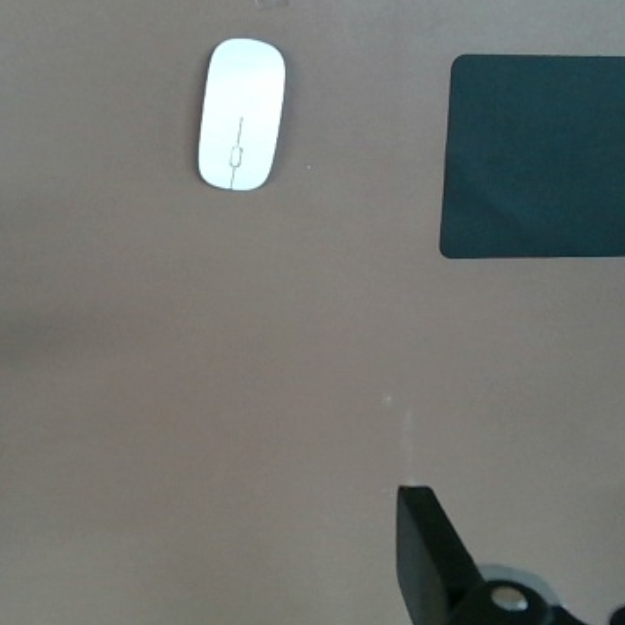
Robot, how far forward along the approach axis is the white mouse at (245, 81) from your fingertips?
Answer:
14.0in.
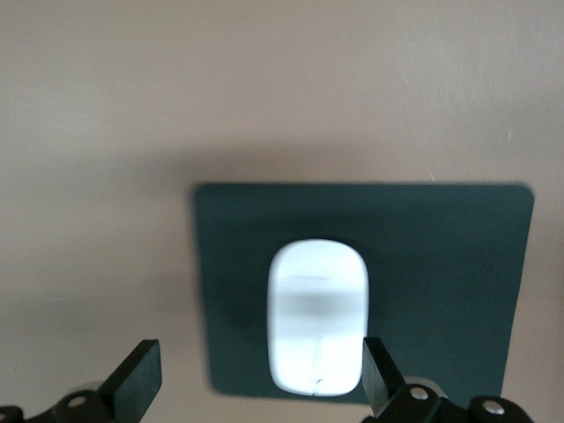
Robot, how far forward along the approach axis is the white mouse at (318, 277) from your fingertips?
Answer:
1.6in.
